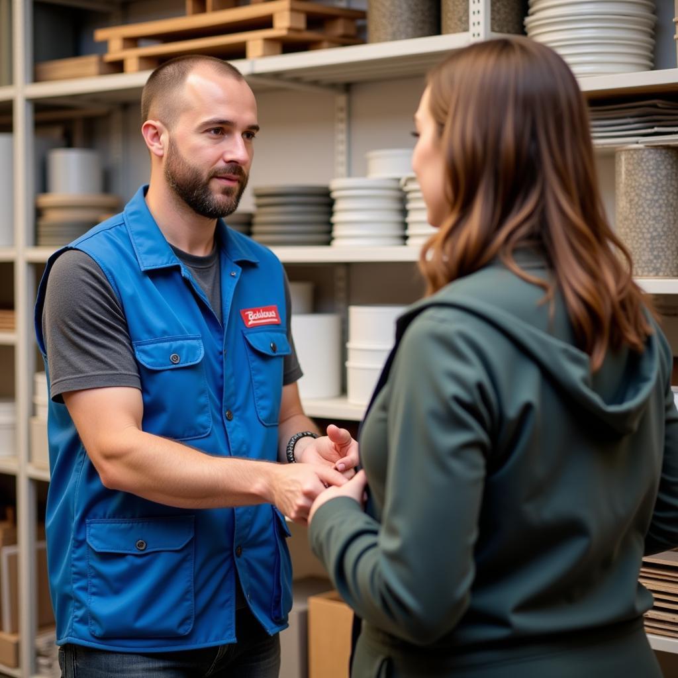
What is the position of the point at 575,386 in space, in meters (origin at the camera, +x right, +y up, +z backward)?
(0.22, -0.04, -0.90)

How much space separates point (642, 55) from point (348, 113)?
98 cm

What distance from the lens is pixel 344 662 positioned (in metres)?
2.44

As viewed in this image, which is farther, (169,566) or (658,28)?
(658,28)

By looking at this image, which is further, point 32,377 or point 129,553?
point 32,377

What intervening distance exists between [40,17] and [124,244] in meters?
1.81

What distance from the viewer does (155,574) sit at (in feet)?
5.30

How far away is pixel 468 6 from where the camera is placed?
217cm

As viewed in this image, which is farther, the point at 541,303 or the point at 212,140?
the point at 212,140

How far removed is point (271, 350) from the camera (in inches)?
71.8

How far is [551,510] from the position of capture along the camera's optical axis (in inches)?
36.2

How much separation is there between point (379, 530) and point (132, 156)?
8.67ft

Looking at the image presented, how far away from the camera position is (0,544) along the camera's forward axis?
3.25 metres

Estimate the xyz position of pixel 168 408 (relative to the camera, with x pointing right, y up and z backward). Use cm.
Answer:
(-29, -12, -162)

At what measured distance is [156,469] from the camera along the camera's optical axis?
1.52 m

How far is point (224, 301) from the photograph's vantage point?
5.77 feet

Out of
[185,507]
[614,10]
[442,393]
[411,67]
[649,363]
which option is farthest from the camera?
[411,67]

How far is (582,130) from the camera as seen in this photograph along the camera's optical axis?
0.98m

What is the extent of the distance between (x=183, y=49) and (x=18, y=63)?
2.24ft

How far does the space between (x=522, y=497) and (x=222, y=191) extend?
1.04 m

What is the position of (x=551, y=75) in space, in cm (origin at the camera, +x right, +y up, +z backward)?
(21, 27, -95)

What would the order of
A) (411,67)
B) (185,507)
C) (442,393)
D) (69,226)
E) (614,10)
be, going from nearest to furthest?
(442,393)
(185,507)
(614,10)
(411,67)
(69,226)

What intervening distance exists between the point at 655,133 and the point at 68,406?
1.33m
